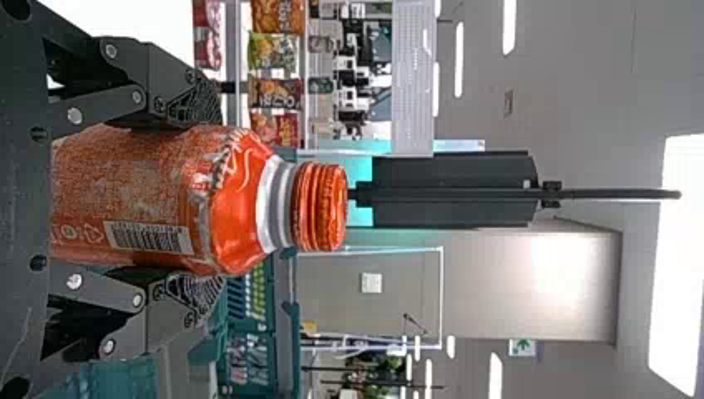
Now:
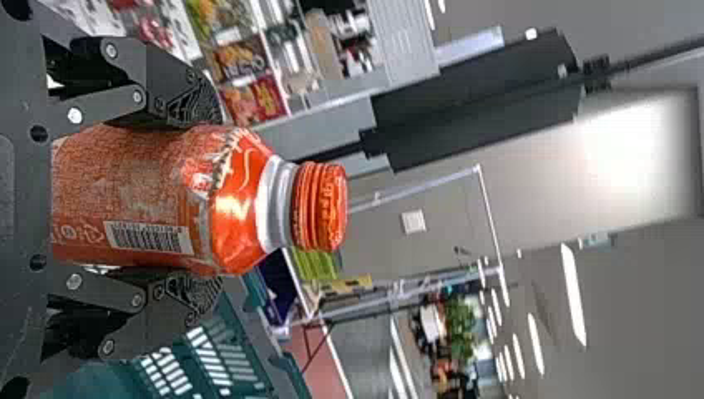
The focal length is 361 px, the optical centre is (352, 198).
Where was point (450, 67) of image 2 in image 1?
[442, 154]
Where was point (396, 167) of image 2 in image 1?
[377, 223]
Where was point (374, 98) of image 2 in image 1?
[375, 159]
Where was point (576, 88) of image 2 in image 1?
[534, 201]
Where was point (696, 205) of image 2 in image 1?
[608, 333]
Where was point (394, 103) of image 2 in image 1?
[390, 168]
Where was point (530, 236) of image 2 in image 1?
[469, 325]
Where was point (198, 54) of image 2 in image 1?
[244, 78]
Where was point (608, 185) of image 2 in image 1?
[543, 295]
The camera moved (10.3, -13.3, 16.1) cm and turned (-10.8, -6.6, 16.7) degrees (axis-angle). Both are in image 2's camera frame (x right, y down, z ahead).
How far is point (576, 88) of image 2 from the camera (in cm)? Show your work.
Same point in image 1: (534, 201)
Lens distortion: small
Corrected for the turn = (534, 201) rotated by (10.8, 6.6, -16.7) degrees = (578, 66)
Shift in y = 66 - 88 = -22 px
Pixels from centre = 66 - 198 = -132 px
Depth = (focal length × move down - pixels from centre × move ahead) / shift = (361 × (-13.3) - (-132) × 16.1) / (-22) = (-4801.3 - (-2125.2)) / (-22) = -2676.1 / (-22) = 121.6 cm
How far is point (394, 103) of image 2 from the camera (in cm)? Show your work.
Same point in image 1: (390, 168)
Lens distortion: small
Corrected for the turn = (390, 168) rotated by (10.8, 6.6, -16.7) degrees = (413, 81)
Shift in y = 81 - 103 = -22 px
Pixels from centre = 81 - 198 = -117 px
Depth = (focal length × move down - pixels from centre × move ahead) / shift = (361 × (-13.3) - (-117) × 16.1) / (-22) = (-4801.3 - (-1883.7)) / (-22) = -2917.6 / (-22) = 132.6 cm
